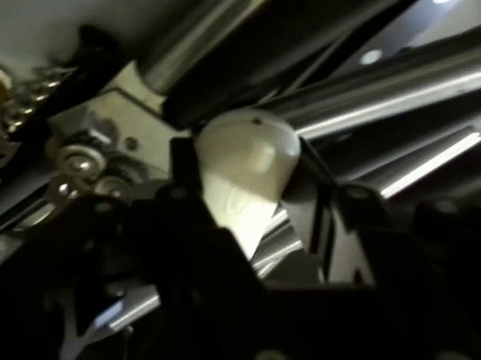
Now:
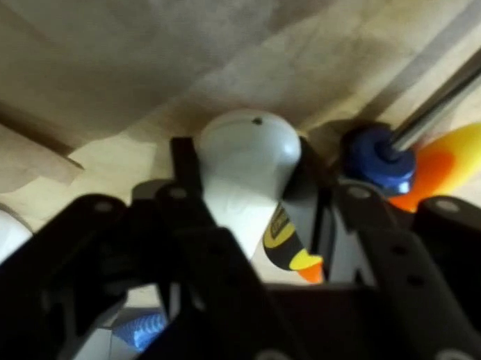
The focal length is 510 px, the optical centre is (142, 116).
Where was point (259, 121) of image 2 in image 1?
moved
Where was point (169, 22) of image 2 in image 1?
out of view
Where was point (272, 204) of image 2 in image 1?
moved
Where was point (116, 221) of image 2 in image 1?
on the gripper
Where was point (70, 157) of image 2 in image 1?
out of view
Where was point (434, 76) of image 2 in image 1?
out of view
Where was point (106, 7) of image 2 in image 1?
out of view
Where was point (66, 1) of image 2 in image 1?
out of view
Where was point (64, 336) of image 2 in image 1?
on the gripper
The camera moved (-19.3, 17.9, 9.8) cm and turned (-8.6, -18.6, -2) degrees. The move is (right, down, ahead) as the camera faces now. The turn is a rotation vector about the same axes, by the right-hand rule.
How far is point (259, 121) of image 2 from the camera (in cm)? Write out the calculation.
Same point in image 1: it moved, so can't triangulate
Depth by eye ~ 13.9 cm
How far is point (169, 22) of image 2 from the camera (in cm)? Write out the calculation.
Same point in image 1: out of view, so can't triangulate
Depth by eye ~ 12.7 cm
